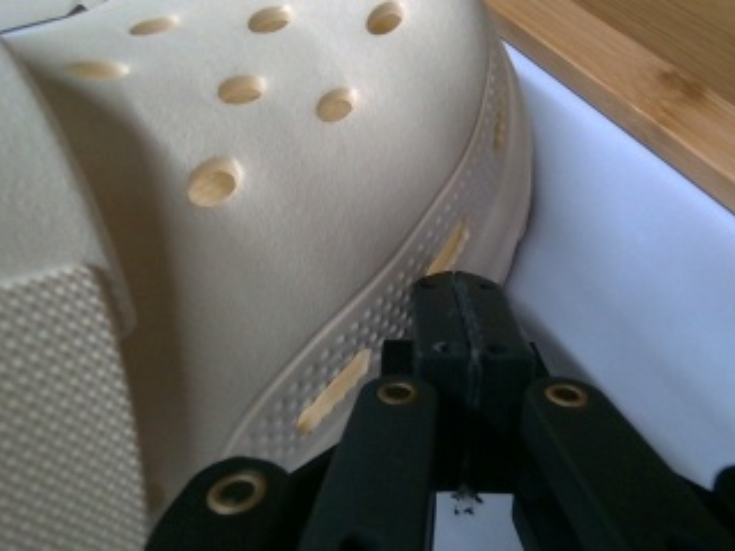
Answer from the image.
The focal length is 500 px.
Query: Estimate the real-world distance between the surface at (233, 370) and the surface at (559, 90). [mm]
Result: Roughly 135 mm
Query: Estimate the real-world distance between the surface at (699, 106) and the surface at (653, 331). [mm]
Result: Roughly 65 mm
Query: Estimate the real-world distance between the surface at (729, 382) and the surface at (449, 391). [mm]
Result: Roughly 80 mm
